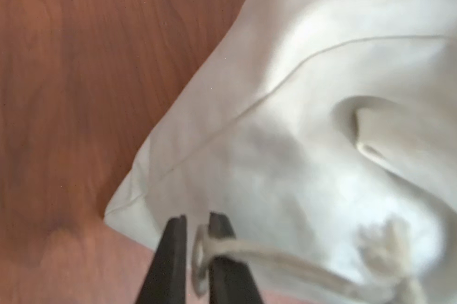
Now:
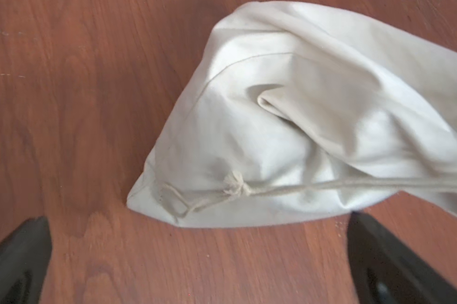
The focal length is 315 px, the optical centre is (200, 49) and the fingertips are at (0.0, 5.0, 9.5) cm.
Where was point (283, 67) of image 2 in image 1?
[419, 66]
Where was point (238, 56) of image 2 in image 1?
[326, 40]
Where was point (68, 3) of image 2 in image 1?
out of view
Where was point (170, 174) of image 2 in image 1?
[173, 209]
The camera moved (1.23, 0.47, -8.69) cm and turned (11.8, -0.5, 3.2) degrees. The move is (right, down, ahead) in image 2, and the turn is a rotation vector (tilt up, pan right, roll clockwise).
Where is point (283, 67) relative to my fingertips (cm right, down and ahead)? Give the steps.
Match in image 1: (419, 66)
Lens distortion: small
Corrected for the turn = (419, 66) rotated by (-11.8, 0.5, -3.2) degrees = (432, 120)
Parallax in x = 432 − 283 = 149 px
Pixels from centre = 432 − 200 = 232 px
Depth = (focal length × move right − pixels from centre × move ahead) / parallax = (315 × 1.23 − 232 × (-8.69)) / 149 = (387.45 − (-2016.08)) / 149 = 2403.53 / 149 = 16.1 cm
Right of the camera = (x − centre x) × depth / focal length = (283 − 200) × 16.1 / 315 = 4.2 cm
Down from the camera = (y − centre y) × depth / focal length = (67 − 49) × 16.1 / 315 = 0.9 cm
Offset = (right, down, depth) − fingertips = (4.2, 0.9, 16.1) − (0.0, 5.0, 9.5) = (4.2, -4.1, 6.6) cm
Between the fingers? no
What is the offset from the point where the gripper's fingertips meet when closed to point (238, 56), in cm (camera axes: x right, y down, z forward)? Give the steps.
Match in image 1: (326, 40)
Lens distortion: small
Corrected for the turn = (326, 40) rotated by (-11.8, 0.5, -3.2) degrees = (332, 98)
Parallax in x = 332 − 238 = 94 px
Pixels from centre = 332 − 200 = 132 px
Depth = (focal length × move right − pixels from centre × move ahead) / parallax = (315 × 1.23 − 132 × (-8.69)) / 94 = (387.45 − (-1147.08)) / 94 = 1534.53 / 94 = 16.3 cm
Right of the camera = (x − centre x) × depth / focal length = (238 − 200) × 16.3 / 315 = 2.0 cm
Down from the camera = (y − centre y) × depth / focal length = (56 − 49) × 16.3 / 315 = 0.4 cm
Offset = (right, down, depth) − fingertips = (2.0, 0.4, 16.3) − (0.0, 5.0, 9.5) = (2.0, -4.6, 6.8) cm
Between the fingers? no
